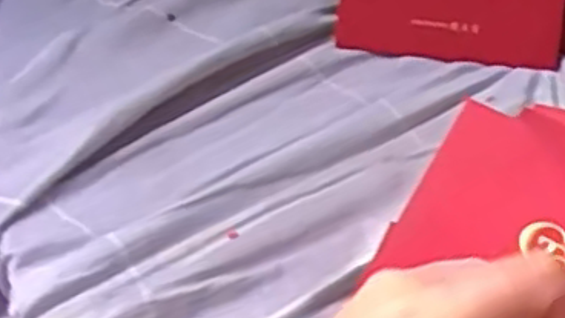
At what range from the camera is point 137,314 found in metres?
0.43

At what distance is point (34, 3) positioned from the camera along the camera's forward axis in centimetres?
60.5

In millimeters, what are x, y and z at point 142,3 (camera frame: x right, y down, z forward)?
(-91, -102, 597)

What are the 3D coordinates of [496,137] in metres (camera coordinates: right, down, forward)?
(0.103, -0.010, 0.425)

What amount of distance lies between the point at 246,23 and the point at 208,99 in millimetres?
67

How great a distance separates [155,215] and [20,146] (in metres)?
0.09

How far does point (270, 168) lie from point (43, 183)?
119 millimetres

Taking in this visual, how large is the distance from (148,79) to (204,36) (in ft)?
0.17

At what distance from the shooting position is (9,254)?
476 mm

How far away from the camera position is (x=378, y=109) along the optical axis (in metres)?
0.52

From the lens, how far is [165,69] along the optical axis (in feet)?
1.78

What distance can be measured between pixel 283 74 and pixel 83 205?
0.454ft

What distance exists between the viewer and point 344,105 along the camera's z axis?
53.3cm

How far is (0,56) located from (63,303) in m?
0.19

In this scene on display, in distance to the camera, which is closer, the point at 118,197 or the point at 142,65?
the point at 118,197

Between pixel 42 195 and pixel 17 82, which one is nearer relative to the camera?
pixel 42 195

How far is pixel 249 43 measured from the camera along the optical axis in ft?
1.81

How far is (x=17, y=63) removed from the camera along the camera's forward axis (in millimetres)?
571

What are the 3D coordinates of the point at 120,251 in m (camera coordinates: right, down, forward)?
(-0.079, 0.045, 0.463)

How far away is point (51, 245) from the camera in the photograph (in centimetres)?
47.4
